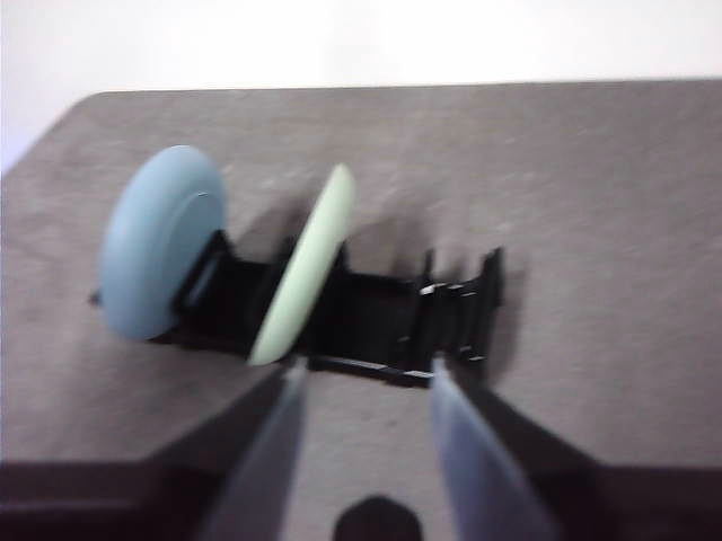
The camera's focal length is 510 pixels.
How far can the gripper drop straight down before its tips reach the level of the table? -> Approx. 327 millimetres
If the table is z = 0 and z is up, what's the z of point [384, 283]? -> Approx. 18 millimetres
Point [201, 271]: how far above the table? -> Approx. 61 millimetres
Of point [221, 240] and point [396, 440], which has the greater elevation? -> Point [221, 240]
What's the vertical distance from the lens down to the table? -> Approx. 445 millimetres
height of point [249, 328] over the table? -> Approx. 24 millimetres
